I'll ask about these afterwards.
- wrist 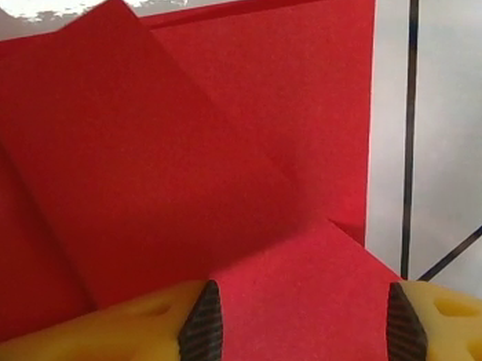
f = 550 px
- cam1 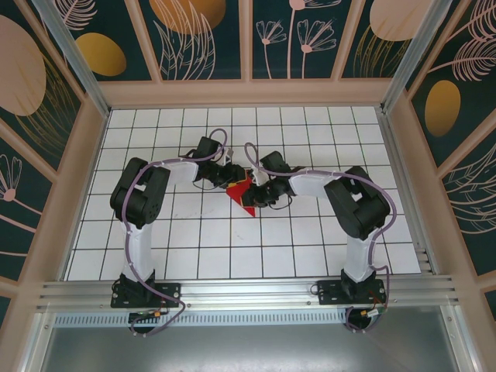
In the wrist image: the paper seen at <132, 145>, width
About 1.1 in.
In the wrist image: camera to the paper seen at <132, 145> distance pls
About 3.0 in.
